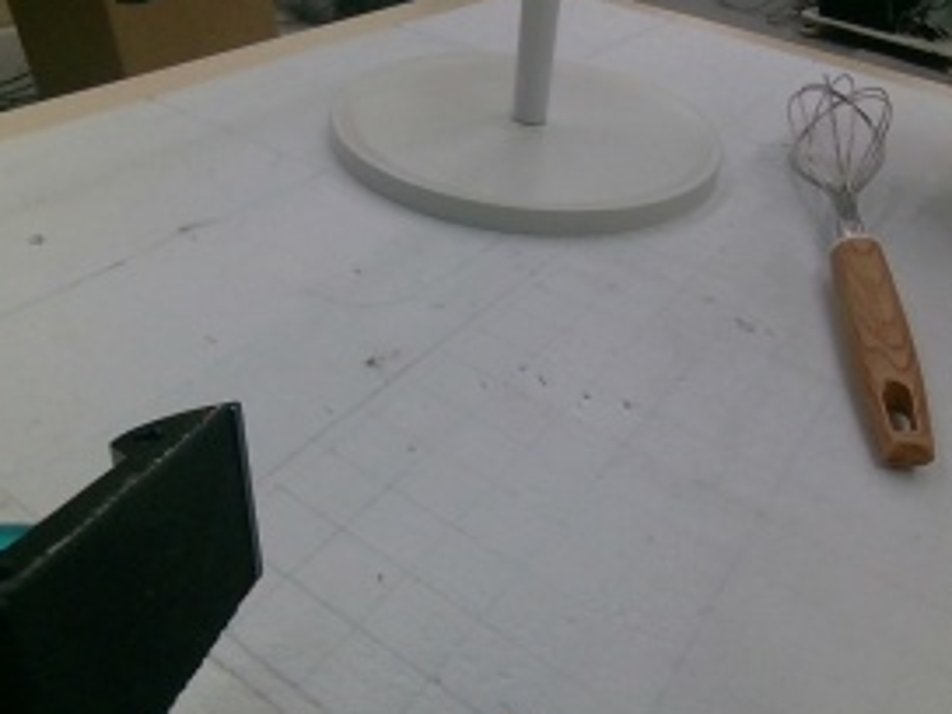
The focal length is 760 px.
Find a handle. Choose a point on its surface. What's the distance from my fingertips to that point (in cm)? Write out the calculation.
Where the fingertips would meet: pixel (607, 446), depth ≈ 11.4 cm
Handle: pixel (883, 355), depth ≈ 27.6 cm
Ahead = object depth - fingertip depth = 27.6 - 11.4 = 16.2 cm
Right of the fingertips ≈ 11.5 cm
Down from the fingertips ≈ -2.2 cm
Straight-line distance = √(ahead² + right² + down²) = √(16.2² + 11.5² + (-2.2)²) = 20.0 cm
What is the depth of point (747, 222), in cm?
38.6
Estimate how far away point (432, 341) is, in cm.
27.9
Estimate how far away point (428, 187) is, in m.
0.346
